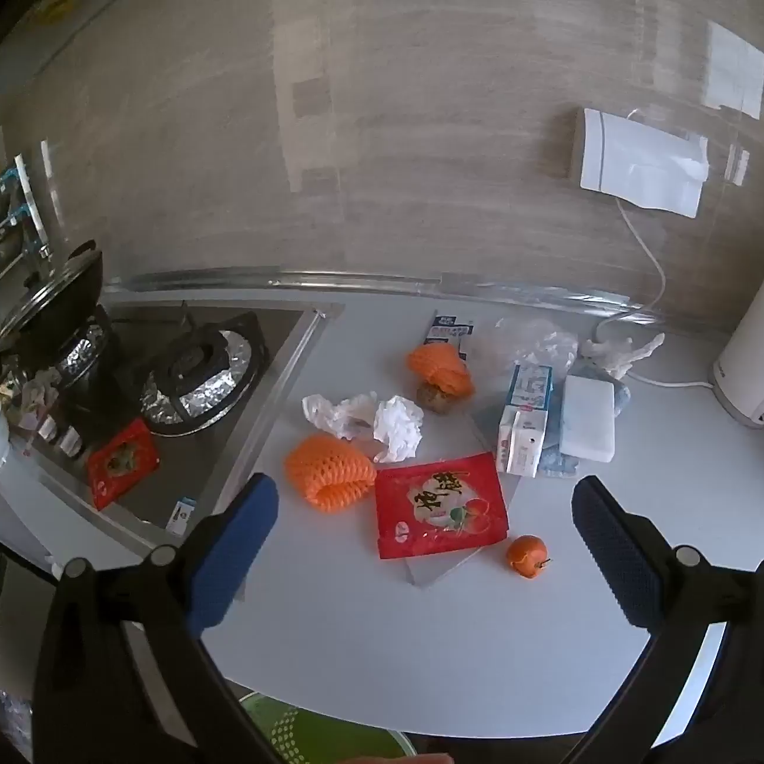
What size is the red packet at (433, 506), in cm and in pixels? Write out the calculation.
Physical size ≈ 11.6 cm
Opposite edges: (377, 516), (502, 496)
Size in pixels = √((502 - 377)² + (516 - 496)²) = 127 px
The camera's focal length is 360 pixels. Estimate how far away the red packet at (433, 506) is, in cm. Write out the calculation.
Distance from the camera = focal length × physical size / size in pixels = 360 × 11.6 / 127 = 32.9 cm
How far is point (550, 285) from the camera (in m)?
0.55
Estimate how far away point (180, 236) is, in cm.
55.7
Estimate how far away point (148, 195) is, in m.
0.49
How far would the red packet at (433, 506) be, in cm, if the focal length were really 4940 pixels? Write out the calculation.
Distance from the camera = focal length × physical size / size in pixels = 4940 × 11.6 / 127 = 451.2 cm
